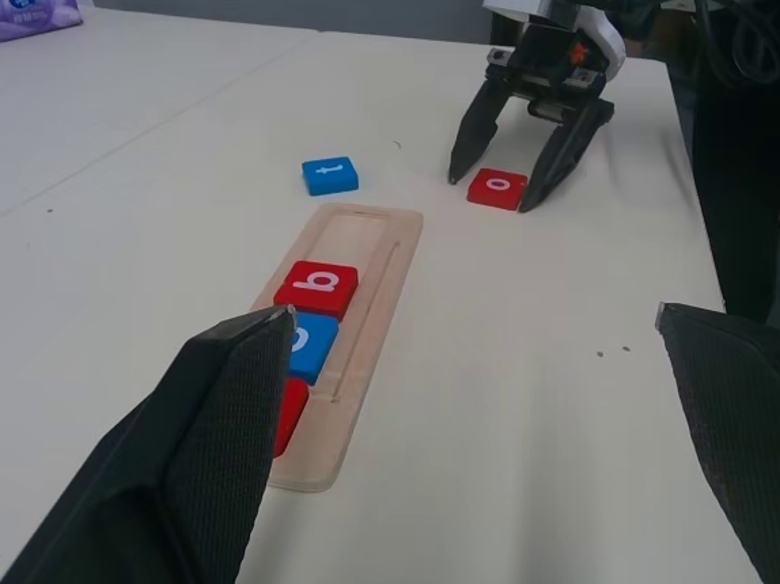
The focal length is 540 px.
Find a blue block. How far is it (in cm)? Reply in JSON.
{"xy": [328, 175], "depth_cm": 33.1}
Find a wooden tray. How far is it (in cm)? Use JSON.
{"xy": [370, 238], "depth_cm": 28.8}
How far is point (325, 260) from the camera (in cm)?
27.1
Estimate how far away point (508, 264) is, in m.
0.277
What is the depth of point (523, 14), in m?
0.276
